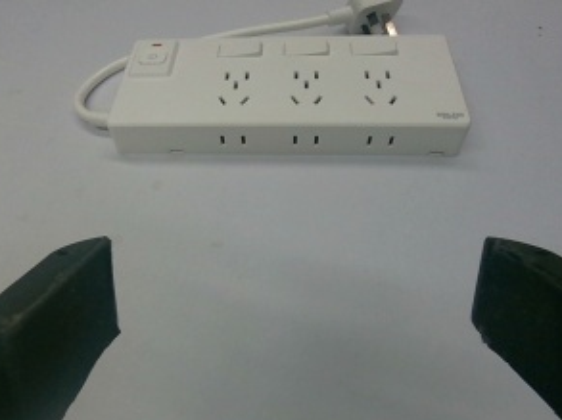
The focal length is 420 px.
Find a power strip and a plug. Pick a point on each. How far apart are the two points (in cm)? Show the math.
Power strip: at (277, 94), depth ≈ 25.4 cm
Plug: at (367, 25), depth ≈ 30.8 cm
Gap in the image plane ≈ 9.8 cm
Depth gap = 30.8 - 25.4 = 5.4 cm
Distance = √(gap in the image plane² + depth gap²) = √(9.8² + 5.4²) = 11.2 cm
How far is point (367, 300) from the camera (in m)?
0.204
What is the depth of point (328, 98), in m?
0.249
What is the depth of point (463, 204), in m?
0.232
